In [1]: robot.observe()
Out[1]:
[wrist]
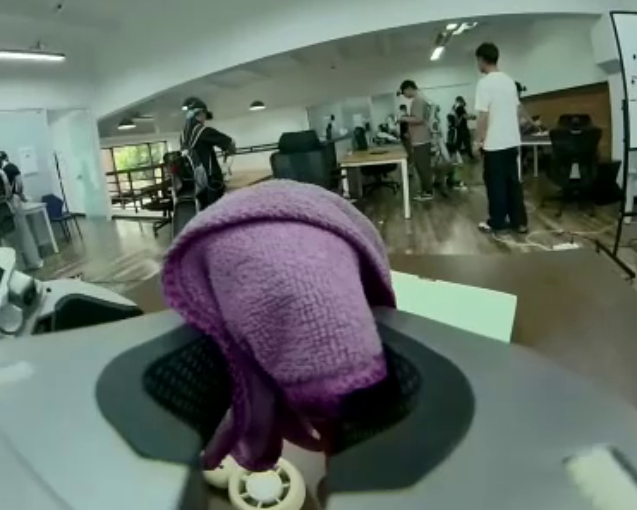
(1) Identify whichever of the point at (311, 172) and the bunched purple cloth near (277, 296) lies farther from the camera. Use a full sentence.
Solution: When the point at (311, 172) and the bunched purple cloth near (277, 296) are compared by camera distance, the farther is the point at (311, 172).
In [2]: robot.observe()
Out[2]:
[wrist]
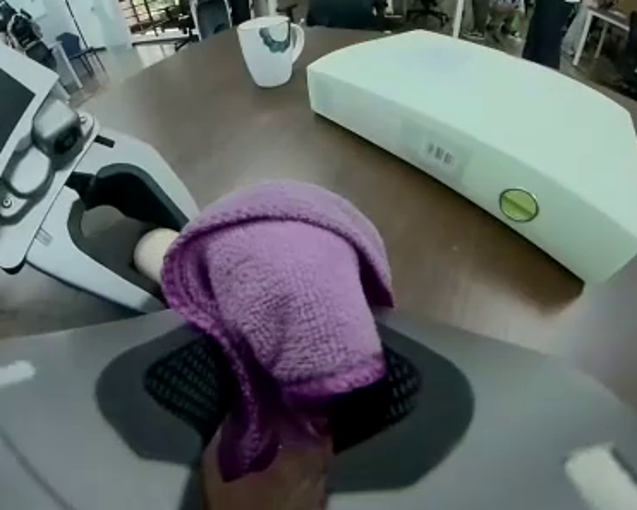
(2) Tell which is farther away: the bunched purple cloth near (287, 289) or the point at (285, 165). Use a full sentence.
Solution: Out of the bunched purple cloth near (287, 289) and the point at (285, 165), the one further from the camera is the point at (285, 165).
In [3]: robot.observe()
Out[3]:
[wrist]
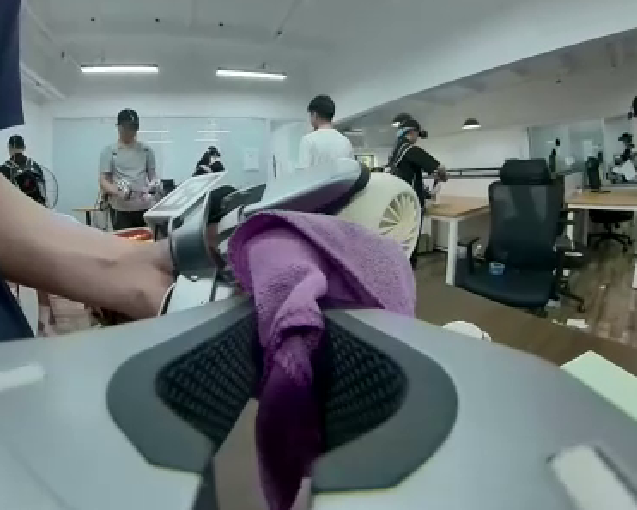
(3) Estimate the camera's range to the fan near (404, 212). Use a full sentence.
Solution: The range from the camera to the fan near (404, 212) is 17 cm.
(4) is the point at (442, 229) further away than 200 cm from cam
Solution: yes
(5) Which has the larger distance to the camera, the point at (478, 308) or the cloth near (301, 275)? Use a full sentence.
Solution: In terms of distance to the camera, between the point at (478, 308) and the cloth near (301, 275) the larger belongs to the point at (478, 308).
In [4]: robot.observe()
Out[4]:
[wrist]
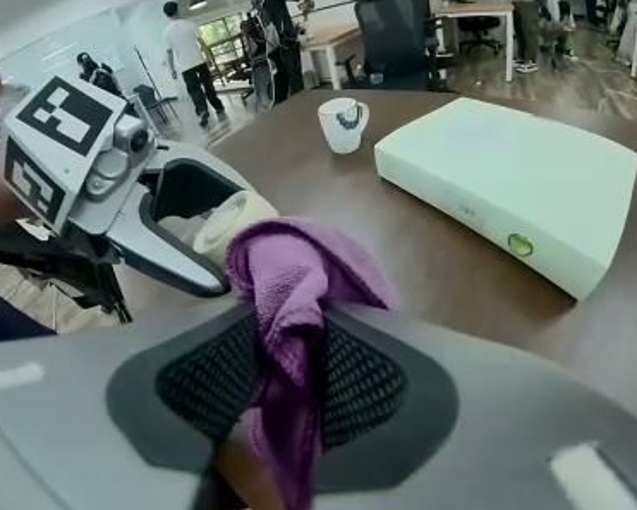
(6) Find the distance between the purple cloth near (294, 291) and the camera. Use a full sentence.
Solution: Along the camera's viewing axis, the purple cloth near (294, 291) is 11 cm out.
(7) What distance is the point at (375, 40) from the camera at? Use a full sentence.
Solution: The range from the camera to the point at (375, 40) is 143 cm.
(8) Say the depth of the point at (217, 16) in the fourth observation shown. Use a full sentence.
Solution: The estimated depth of the point at (217, 16) in the fourth observation shown from the camera is 350 cm.
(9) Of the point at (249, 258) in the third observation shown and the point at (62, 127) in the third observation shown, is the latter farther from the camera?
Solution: yes
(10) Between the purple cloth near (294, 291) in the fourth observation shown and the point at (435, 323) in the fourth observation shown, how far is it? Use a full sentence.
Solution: Measured in 3D, the distance from the point at (435, 323) in the fourth observation shown to the purple cloth near (294, 291) in the fourth observation shown is 21 cm.
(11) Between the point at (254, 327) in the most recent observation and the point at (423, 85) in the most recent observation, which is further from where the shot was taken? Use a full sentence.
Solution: Of the pair the point at (423, 85) in the most recent observation and the point at (254, 327) in the most recent observation, the one farther out is the point at (423, 85) in the most recent observation.
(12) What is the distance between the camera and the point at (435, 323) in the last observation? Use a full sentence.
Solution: Judging by eye, the point at (435, 323) in the last observation is 26 cm from the camera.
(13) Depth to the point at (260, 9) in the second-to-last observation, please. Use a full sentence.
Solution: The estimated depth of the point at (260, 9) in the second-to-last observation from the camera is 273 cm.
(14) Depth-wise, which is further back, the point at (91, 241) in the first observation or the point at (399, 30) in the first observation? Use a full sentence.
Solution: In terms of distance to the camera, between the point at (91, 241) in the first observation and the point at (399, 30) in the first observation the larger belongs to the point at (91, 241) in the first observation.
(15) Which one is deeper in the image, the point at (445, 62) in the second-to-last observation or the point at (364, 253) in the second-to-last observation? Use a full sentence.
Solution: Looking at the point at (364, 253) in the second-to-last observation and the point at (445, 62) in the second-to-last observation, the one further back is the point at (445, 62) in the second-to-last observation.
